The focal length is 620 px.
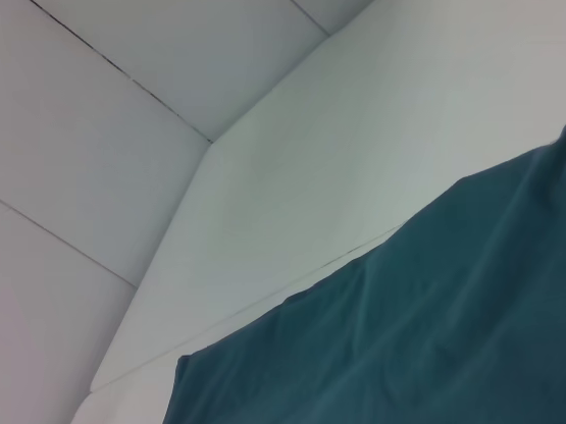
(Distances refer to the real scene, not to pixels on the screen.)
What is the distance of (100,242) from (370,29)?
0.595 meters

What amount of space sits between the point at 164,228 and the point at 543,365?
96.8 centimetres

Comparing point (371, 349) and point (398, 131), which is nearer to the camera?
point (371, 349)

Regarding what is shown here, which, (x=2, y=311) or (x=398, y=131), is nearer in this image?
(x=398, y=131)

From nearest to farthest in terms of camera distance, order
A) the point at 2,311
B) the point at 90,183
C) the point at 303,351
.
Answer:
1. the point at 303,351
2. the point at 2,311
3. the point at 90,183

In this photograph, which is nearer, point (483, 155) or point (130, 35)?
point (483, 155)

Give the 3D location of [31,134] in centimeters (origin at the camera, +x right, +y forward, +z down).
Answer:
(-44.4, 109.4, -13.8)

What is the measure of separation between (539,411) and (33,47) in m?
1.099

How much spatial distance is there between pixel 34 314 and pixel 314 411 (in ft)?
2.264

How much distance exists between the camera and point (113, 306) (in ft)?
3.572

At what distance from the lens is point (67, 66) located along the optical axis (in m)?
1.171

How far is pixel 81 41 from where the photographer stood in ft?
3.923

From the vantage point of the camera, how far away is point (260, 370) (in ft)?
1.797

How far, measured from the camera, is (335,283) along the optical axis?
53.7 centimetres

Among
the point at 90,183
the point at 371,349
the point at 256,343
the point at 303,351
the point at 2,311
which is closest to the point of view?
the point at 371,349

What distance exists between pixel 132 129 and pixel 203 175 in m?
0.168

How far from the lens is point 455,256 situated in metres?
0.423

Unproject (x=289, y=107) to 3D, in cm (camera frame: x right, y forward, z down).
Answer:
(1.0, 101.3, -17.2)

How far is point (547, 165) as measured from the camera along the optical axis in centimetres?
38.0

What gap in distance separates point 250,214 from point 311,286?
0.951 feet

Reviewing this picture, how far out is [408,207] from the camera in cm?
51.7

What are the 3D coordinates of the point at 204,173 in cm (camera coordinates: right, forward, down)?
(-15.6, 122.3, -7.6)

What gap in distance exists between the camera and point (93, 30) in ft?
3.835
